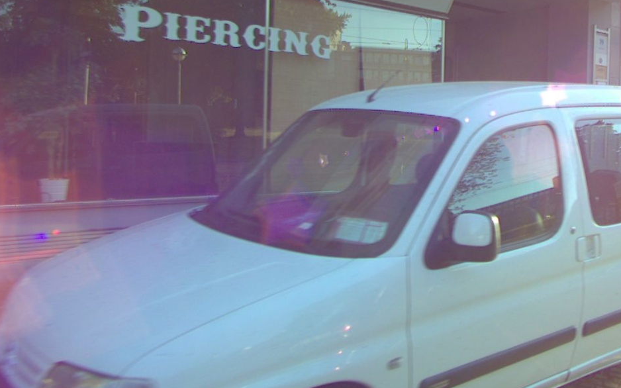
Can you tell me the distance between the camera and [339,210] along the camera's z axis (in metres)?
4.05

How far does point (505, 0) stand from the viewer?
37.5ft

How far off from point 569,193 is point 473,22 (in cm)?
1061

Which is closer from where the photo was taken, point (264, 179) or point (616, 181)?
point (616, 181)

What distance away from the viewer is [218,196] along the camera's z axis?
3.46 meters

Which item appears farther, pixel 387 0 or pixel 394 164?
pixel 387 0

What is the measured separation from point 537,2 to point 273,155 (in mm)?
9587

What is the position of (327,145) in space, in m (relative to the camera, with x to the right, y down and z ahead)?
(0.09, -0.23, 3.23)

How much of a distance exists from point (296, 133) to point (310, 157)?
1.31 ft

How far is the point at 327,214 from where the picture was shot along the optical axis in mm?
4084

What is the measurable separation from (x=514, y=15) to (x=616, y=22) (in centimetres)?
191

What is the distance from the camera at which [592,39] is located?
34.3 feet

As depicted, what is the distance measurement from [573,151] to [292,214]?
1644mm

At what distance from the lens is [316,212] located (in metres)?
3.84

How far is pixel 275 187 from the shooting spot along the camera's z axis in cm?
345

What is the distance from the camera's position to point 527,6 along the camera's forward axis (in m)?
11.8

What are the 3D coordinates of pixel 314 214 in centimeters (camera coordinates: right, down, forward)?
(3, 12, 404)

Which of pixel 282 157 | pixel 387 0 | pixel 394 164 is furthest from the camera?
pixel 387 0

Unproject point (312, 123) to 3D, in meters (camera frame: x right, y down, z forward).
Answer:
(0.02, -0.36, 3.46)

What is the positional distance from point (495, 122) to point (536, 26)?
31.9 ft

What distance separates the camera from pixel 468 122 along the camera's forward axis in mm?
2777

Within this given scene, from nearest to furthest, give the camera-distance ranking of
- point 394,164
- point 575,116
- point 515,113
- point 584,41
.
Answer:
point 394,164 < point 515,113 < point 575,116 < point 584,41

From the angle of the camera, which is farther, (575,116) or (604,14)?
(604,14)
